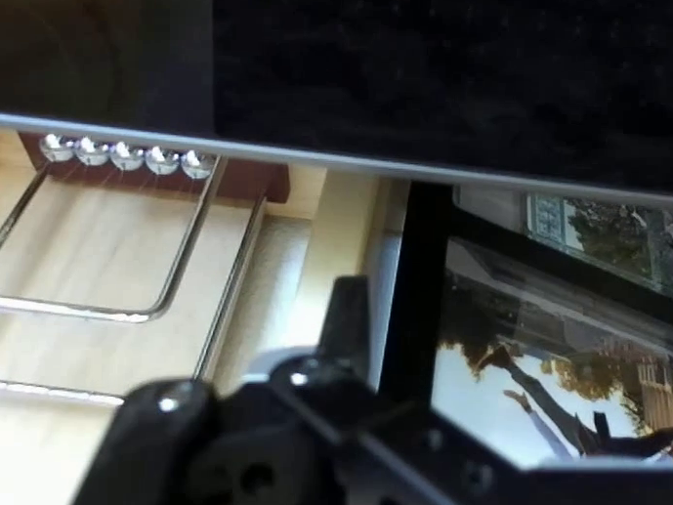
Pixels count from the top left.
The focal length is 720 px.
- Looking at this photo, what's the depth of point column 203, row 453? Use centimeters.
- Roughly 10.5cm from the viewpoint.
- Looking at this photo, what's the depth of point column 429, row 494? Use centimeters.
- Roughly 8.3cm from the viewpoint.
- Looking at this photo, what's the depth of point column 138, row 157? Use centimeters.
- Roughly 46.7cm from the viewpoint.
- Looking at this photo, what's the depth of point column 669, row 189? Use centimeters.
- Roughly 15.4cm from the viewpoint.
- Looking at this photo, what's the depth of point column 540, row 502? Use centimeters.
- Roughly 7.8cm from the viewpoint.
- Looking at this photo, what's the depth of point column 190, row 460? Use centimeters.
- Roughly 10.1cm from the viewpoint.
